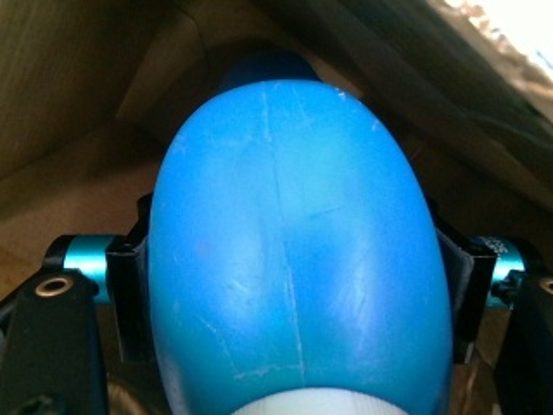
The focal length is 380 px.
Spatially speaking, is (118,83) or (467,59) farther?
(118,83)

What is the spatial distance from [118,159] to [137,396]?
0.12 metres

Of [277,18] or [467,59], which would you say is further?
[277,18]

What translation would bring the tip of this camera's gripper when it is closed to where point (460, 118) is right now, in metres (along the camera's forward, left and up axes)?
(-0.015, -0.044, 0.029)

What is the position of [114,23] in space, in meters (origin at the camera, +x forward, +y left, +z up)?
(0.128, 0.058, 0.066)

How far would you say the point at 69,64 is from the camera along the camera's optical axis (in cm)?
10.9

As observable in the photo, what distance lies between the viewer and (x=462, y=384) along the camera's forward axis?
122 mm

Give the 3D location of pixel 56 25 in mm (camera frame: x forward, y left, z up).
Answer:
(87, 54, 45)

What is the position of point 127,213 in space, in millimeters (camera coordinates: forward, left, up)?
(137, 56, -2)

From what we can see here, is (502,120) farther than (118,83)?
No

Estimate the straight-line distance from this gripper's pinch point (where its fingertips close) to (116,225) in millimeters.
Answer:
59

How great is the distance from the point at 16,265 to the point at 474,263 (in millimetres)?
105

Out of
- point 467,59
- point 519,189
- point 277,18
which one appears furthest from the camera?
point 277,18

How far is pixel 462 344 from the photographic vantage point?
8.6 cm

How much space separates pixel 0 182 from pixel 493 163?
151 mm

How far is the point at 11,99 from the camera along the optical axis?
0.279ft

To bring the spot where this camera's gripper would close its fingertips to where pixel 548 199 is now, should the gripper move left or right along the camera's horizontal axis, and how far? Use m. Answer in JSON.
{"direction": "right", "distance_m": 0.068}

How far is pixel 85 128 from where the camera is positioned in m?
0.16

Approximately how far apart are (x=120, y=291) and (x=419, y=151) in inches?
7.36

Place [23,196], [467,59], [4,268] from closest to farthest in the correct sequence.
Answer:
[467,59]
[4,268]
[23,196]

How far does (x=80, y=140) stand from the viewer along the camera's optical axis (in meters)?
0.16

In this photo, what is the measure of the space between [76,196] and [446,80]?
11.6 centimetres

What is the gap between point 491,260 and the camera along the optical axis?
0.08 meters

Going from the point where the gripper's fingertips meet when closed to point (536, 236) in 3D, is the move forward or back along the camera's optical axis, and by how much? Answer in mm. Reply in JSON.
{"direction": "forward", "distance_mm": 18}

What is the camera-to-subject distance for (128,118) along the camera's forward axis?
21.1cm

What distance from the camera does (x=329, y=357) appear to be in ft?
0.20

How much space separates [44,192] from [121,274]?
0.06m
